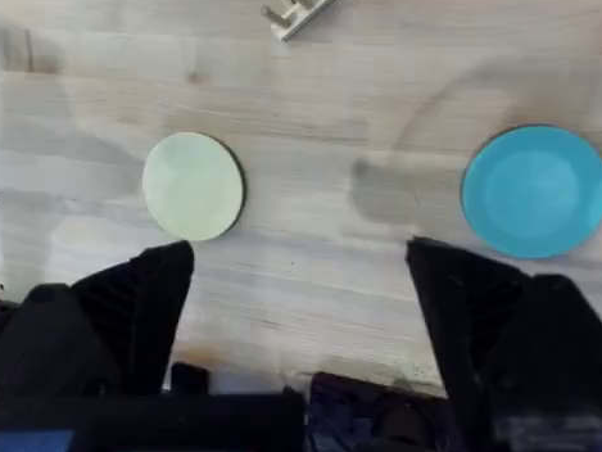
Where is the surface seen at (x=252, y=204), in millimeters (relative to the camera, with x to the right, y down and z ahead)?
(-50, -22, 485)

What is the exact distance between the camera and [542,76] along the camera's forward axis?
15.35 inches

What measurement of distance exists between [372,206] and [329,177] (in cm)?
5.0

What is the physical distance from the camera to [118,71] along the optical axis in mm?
490

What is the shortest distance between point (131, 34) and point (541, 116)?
39.9cm

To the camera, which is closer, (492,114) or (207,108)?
(492,114)

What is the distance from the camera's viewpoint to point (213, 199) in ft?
1.614

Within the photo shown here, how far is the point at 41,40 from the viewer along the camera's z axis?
50.6 centimetres

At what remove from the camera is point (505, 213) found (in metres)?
0.417

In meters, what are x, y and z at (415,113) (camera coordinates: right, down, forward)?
(0.103, -0.101, 0.423)

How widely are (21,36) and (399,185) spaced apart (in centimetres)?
44.2

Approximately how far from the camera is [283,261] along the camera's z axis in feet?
1.608

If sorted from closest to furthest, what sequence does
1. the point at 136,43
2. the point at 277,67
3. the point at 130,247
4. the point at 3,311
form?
the point at 277,67 → the point at 136,43 → the point at 130,247 → the point at 3,311

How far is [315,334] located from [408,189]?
0.182 meters

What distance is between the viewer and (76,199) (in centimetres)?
54.1

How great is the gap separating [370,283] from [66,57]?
1.325ft

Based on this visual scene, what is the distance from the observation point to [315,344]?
19.77 inches

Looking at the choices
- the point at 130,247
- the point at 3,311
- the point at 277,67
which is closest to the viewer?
the point at 277,67

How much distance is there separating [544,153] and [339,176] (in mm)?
179

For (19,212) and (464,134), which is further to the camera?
(19,212)

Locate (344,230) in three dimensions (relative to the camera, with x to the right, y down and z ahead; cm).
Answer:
(4.3, 0.4, 46.5)

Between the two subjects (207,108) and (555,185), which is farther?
(207,108)

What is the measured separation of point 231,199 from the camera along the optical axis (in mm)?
482
